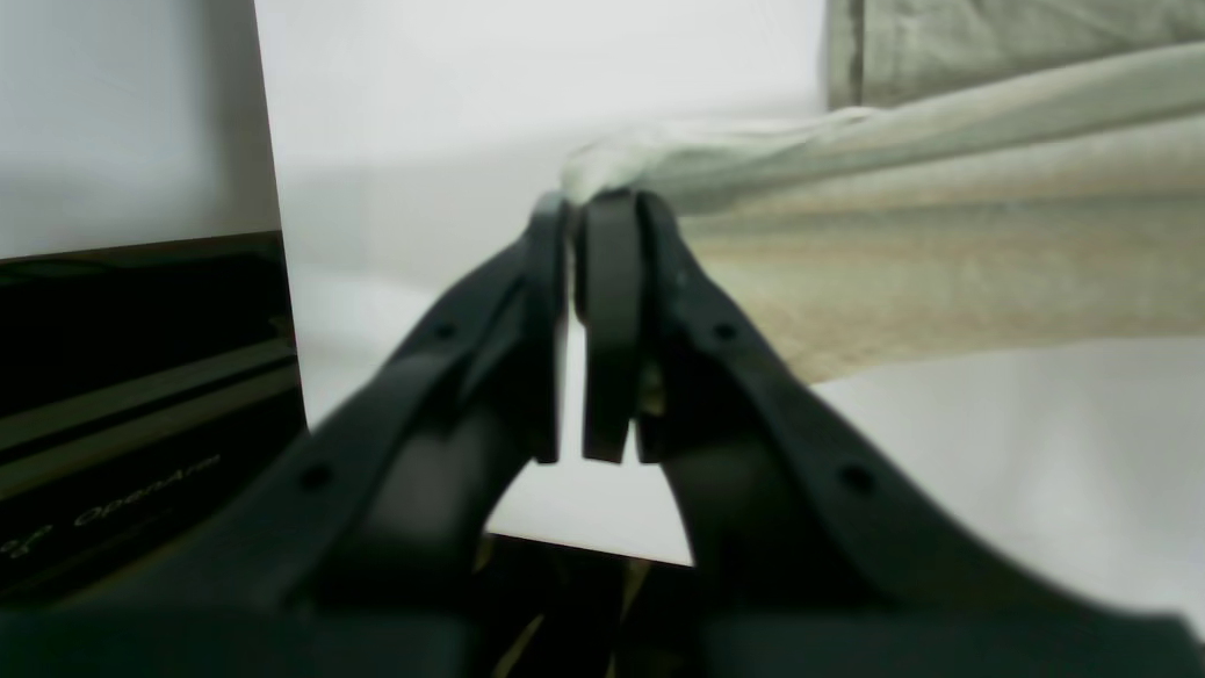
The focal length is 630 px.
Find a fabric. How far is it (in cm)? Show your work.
Position in the image: (961, 195)
Endpoints: (943, 95), (972, 351)
Span in the image = √((972 - 943)² + (351 - 95)²) = 258 px
Actual span ≈ 7.9 cm
Distance = focal length · actual span / span in the image = 630 · 7.9 / 258 = 19.3 cm
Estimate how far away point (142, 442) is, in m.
0.956
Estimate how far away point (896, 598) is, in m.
0.050
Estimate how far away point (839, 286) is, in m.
0.194
